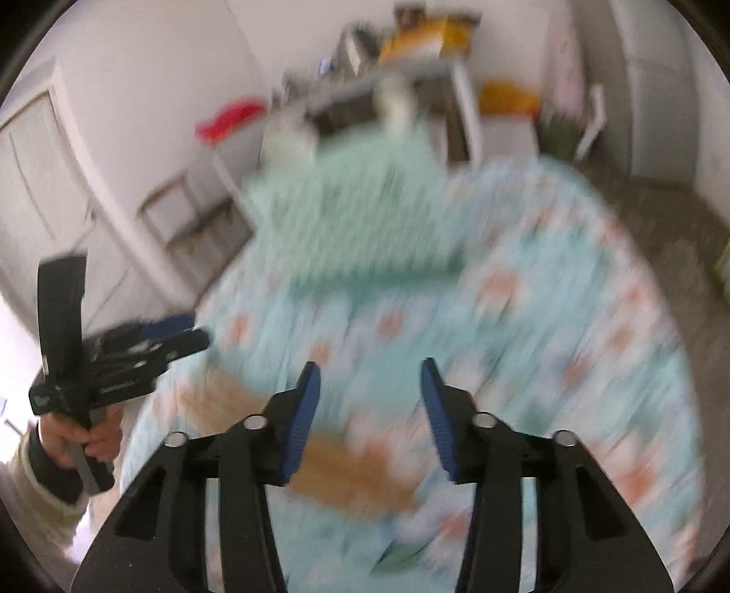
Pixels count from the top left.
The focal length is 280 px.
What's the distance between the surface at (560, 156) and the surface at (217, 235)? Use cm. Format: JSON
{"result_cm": 229.1}
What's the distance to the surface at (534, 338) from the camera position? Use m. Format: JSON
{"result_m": 0.185}
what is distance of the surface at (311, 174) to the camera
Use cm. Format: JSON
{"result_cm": 22.1}
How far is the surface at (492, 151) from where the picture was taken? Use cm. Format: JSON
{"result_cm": 126.6}
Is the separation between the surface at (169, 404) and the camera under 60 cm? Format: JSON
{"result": true}
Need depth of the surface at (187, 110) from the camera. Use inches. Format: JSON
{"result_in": 48.9}
